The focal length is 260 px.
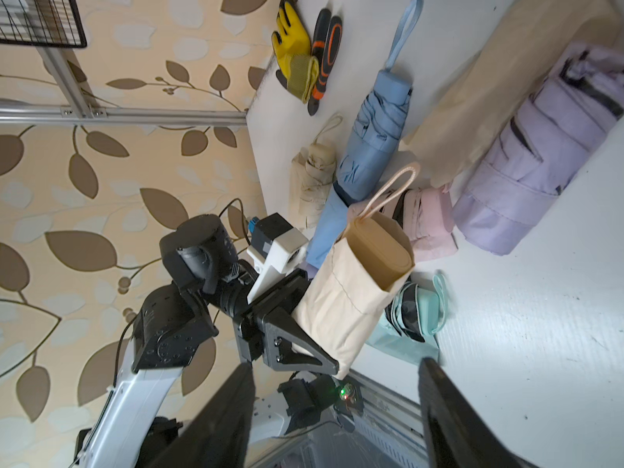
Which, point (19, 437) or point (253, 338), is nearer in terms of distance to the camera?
point (253, 338)

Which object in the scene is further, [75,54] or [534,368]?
[75,54]

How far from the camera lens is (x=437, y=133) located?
0.237 m

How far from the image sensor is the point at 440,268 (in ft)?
1.073

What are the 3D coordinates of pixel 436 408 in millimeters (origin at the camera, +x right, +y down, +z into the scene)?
(37, 48, 75)

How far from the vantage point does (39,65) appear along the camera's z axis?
583 millimetres

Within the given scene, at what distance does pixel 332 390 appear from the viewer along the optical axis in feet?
2.023

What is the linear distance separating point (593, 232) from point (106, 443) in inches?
20.86

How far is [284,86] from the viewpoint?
0.557 metres

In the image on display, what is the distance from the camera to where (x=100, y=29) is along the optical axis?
522 mm

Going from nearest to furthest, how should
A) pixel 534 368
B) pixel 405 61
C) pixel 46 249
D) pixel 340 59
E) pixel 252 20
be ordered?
1. pixel 534 368
2. pixel 405 61
3. pixel 340 59
4. pixel 252 20
5. pixel 46 249

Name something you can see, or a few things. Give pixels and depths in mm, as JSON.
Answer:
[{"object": "pink folded umbrella", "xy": [426, 227], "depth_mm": 306}]

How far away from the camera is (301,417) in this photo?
0.566 m

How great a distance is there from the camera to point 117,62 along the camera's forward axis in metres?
0.606

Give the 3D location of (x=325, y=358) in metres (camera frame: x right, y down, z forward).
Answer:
(0.014, 0.103, 0.235)

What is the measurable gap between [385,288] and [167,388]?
30.7cm

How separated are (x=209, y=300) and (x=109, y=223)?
0.592 meters

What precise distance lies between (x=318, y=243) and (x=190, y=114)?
0.642 metres
